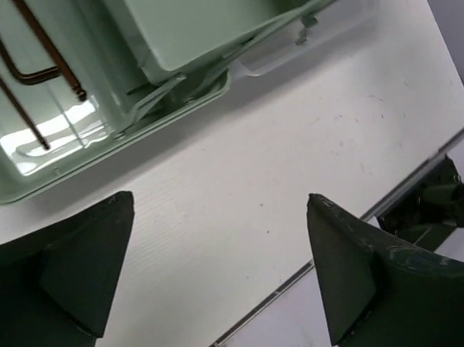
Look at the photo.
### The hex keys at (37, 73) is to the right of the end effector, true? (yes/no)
no

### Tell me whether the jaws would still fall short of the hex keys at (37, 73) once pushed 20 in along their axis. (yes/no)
no

